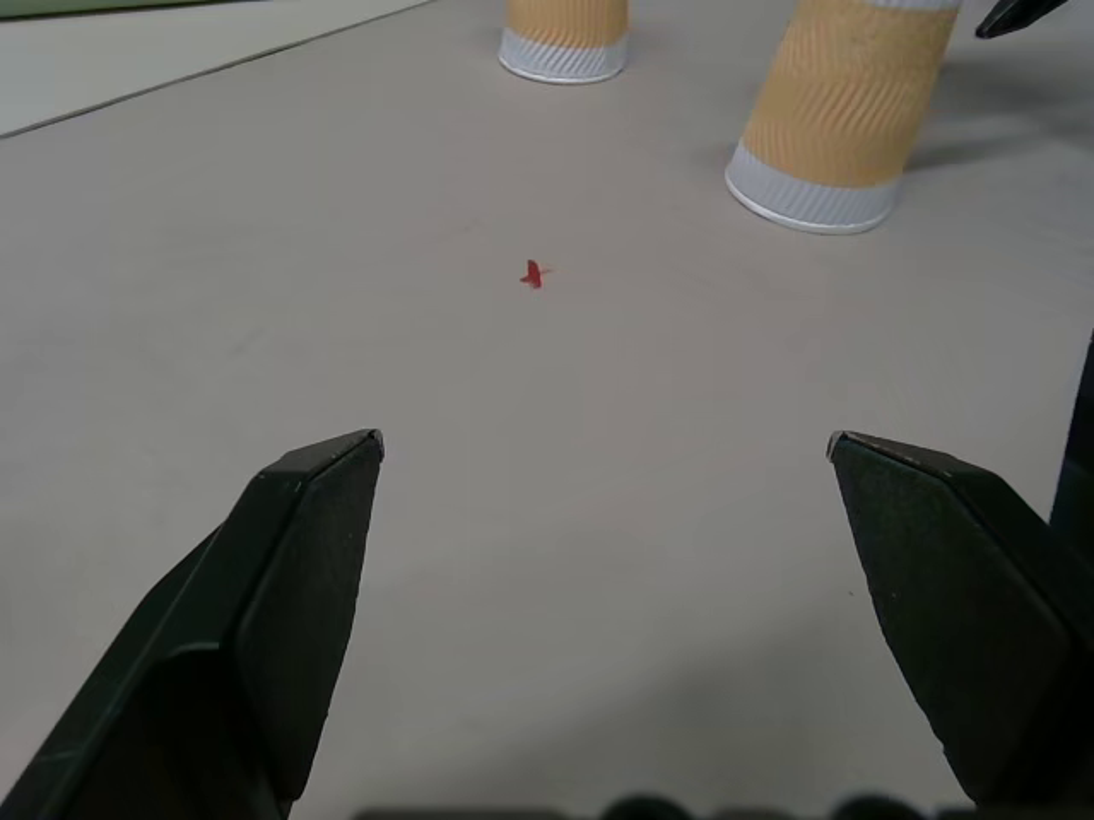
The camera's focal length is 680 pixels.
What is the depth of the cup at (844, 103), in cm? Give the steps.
Actual size ≈ 6.1 cm
Edge pixels: (768, 77), (918, 129)
Size in the image = √((918 − 768)² + (129 − 77)²) = 159 px
Distance from the camera = focal length × actual size ÷ size in the image = 680 × 6.1 ÷ 159 = 26.1 cm
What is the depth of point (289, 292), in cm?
23.3
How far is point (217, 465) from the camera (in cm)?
18.3
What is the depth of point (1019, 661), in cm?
6.3
